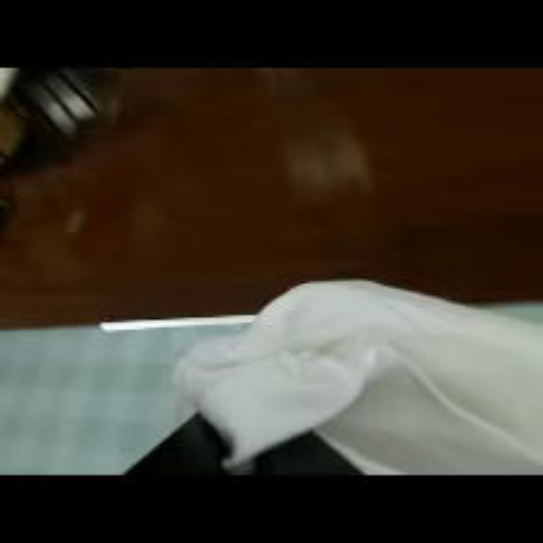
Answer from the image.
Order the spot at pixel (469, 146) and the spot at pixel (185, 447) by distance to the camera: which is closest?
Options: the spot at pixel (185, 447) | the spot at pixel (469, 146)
the spot at pixel (185, 447)
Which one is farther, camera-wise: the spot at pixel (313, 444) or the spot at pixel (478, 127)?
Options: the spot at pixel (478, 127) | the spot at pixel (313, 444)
the spot at pixel (478, 127)
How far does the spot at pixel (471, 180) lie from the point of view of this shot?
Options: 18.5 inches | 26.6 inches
18.5 inches
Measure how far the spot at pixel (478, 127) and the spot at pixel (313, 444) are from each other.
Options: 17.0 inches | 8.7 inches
17.0 inches
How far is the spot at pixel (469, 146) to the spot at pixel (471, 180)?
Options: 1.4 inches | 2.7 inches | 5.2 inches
1.4 inches
